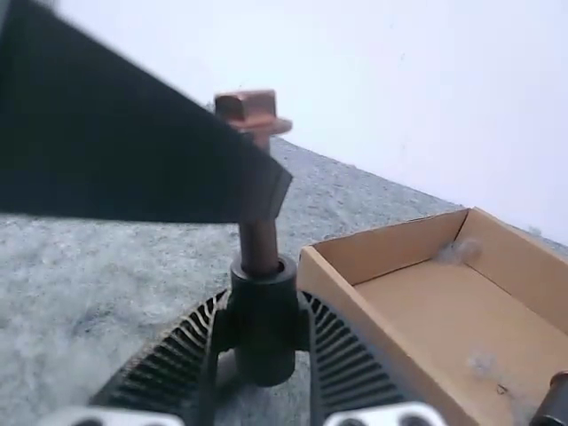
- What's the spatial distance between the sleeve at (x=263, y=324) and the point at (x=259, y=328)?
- 0.2 cm
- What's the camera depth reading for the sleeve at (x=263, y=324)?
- 11.4 cm
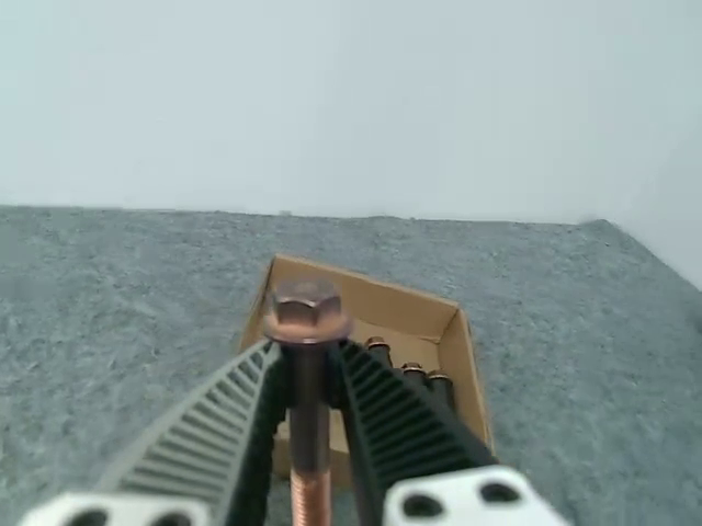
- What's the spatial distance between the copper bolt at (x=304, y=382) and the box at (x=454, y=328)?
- 30.9 cm
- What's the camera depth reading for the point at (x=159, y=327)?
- 33.9 cm
